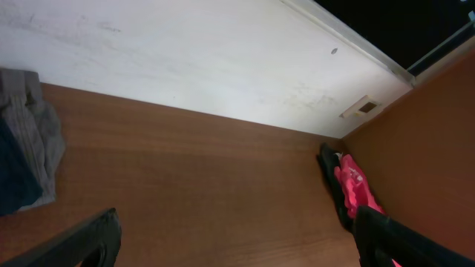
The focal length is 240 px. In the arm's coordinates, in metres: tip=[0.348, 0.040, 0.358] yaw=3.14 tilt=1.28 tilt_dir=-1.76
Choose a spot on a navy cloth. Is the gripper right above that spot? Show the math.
Navy cloth: at (20, 188)
Spot straight below the gripper: below the picture
Offset right in the picture ≈ -0.146 m
Offset up in the picture ≈ 0.129 m
Picture right, in the arm's axes = (cos(yaw), sin(yaw)) = (cos(3.14), sin(3.14)) = (-1.000, 0.002)
Picture up, in the arm's axes = (-sin(yaw), cos(yaw)) = (-0.002, -1.000)
Move = offset right · picture right + offset up · picture up = -0.146 · (-1.000, 0.002) + 0.129 · (-0.002, -1.000) = (0.146, -0.129) m
New position = tip + move = (0.348, 0.040) + (0.146, -0.129) = (0.494, -0.089) m
Distance to move = √(0.146² + (-0.129)²) = 0.195 m
Lined up (within 0.02 m)? 0.195 ≥ 0.02, so no
